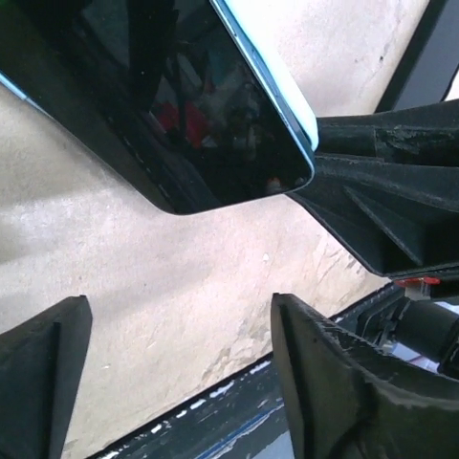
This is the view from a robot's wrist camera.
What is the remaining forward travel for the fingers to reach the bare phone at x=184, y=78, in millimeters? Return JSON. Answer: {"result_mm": 42}
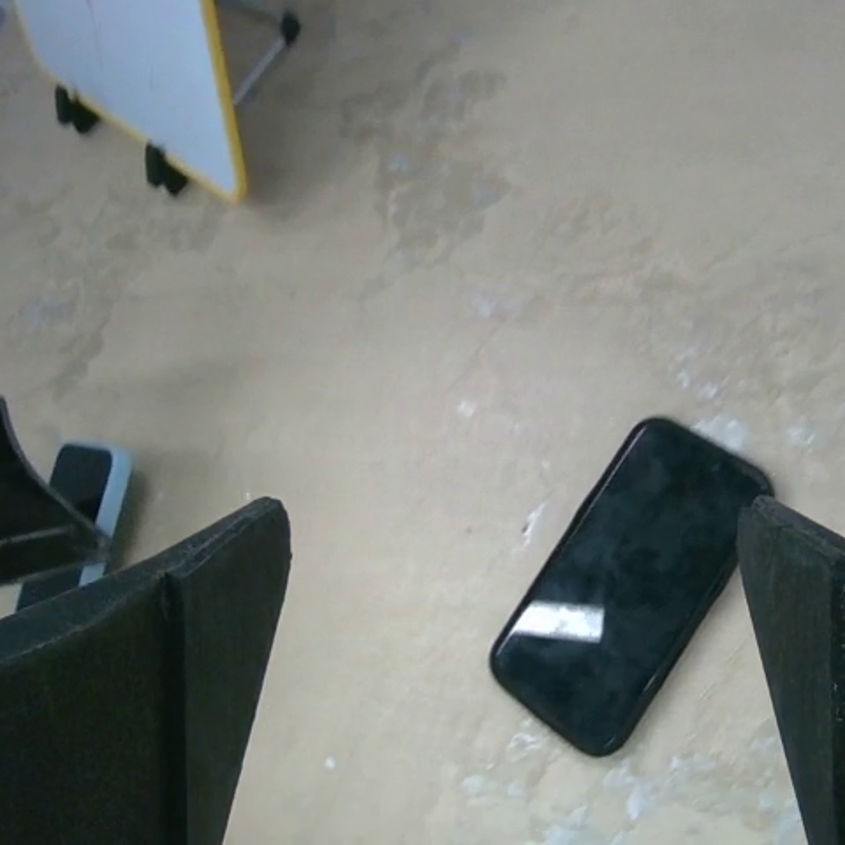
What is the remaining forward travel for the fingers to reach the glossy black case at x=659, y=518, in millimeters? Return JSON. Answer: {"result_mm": 109}
